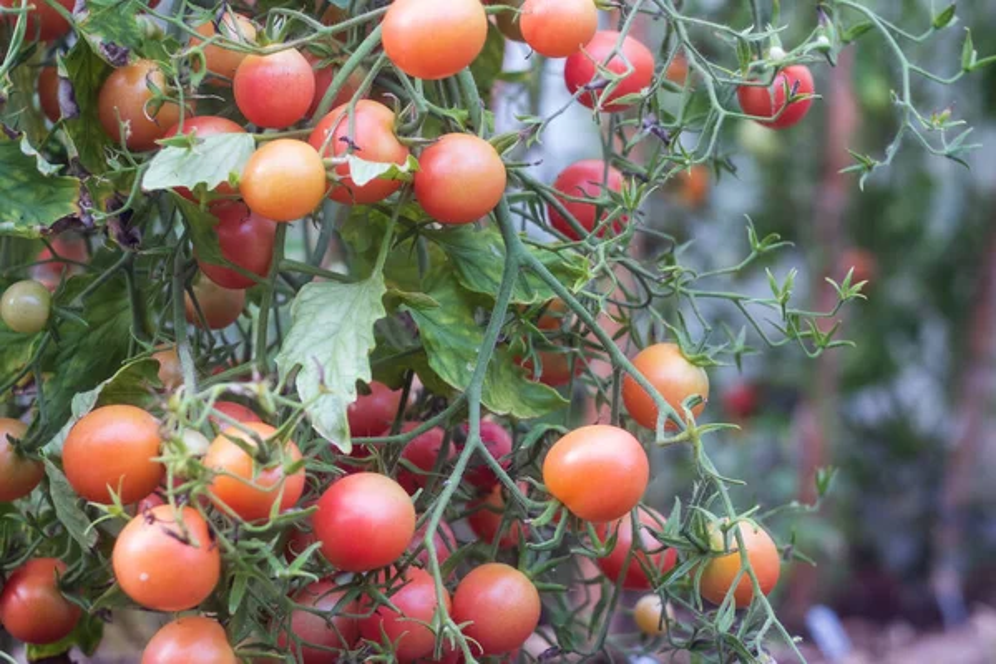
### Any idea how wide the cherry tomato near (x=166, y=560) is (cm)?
That'd be about 3.0 cm.

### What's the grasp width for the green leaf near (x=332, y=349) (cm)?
Roughly 2.7 cm.

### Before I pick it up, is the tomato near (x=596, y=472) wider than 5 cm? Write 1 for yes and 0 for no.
0

